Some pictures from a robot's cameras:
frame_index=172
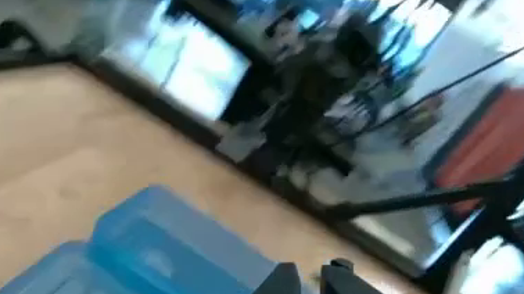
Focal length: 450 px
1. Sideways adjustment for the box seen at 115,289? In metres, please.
Left 0.139 m
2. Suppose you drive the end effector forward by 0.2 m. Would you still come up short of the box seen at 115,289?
Yes
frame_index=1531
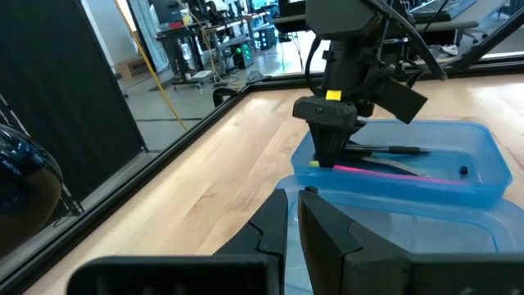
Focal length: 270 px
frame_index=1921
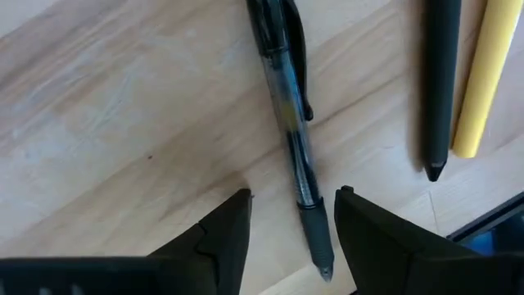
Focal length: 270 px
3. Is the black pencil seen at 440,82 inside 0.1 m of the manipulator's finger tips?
Yes
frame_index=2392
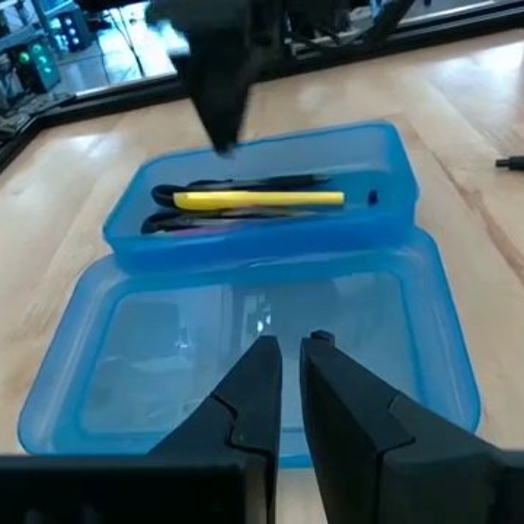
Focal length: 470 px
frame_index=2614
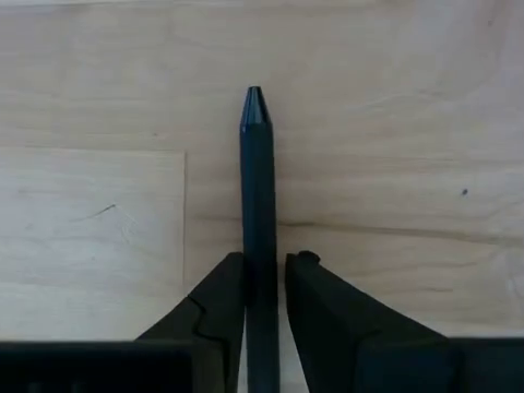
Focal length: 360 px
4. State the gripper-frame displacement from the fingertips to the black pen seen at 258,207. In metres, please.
Left 0.002 m, up 0.020 m and back 0.006 m
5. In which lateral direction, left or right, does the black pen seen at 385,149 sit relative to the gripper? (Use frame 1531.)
Right
